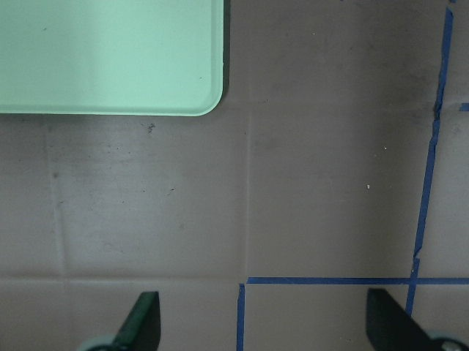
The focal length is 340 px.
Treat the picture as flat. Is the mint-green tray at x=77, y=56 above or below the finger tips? Above.
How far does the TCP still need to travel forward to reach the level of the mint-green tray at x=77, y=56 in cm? Around 25.2 centimetres.
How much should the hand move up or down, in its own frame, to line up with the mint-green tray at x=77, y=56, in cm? Up 17.2 centimetres.
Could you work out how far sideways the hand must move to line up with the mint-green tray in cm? Left 19.9 centimetres.
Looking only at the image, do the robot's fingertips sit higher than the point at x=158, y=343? Yes.
